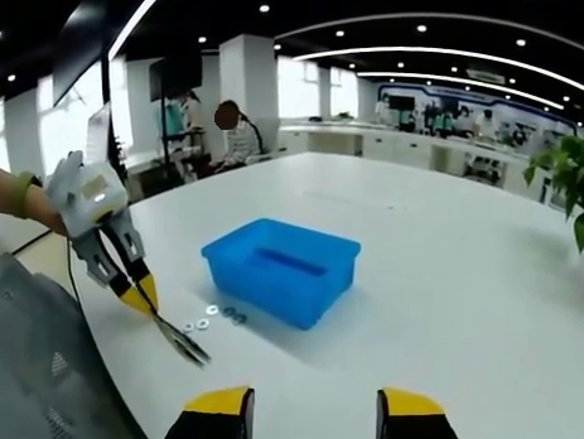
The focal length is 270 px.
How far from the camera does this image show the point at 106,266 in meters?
0.242

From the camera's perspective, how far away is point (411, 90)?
530.9cm

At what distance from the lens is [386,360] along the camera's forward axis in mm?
210

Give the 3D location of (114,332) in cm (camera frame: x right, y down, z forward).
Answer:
(-22.5, 12.7, 25.3)

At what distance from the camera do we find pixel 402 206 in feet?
1.920

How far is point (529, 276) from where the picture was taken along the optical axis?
0.300m

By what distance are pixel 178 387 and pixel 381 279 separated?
0.275 m

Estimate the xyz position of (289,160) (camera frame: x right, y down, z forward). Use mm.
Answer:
(-13, -262, 1166)

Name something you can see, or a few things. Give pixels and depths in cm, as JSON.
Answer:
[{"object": "container", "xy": [279, 266], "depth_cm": 36.6}, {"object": "washers", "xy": [211, 312], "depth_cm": 28.8}, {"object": "tweezers", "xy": [177, 338], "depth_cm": 24.9}]

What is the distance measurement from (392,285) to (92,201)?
0.353 m

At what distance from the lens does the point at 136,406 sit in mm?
165

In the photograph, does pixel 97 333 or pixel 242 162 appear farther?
pixel 242 162

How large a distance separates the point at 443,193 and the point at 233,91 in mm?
4125

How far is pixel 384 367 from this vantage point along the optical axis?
0.202m

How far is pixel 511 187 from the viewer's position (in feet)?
6.305

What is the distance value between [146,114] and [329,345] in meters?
4.796

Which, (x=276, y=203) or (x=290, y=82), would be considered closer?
(x=276, y=203)

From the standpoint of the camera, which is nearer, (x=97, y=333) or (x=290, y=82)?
(x=97, y=333)
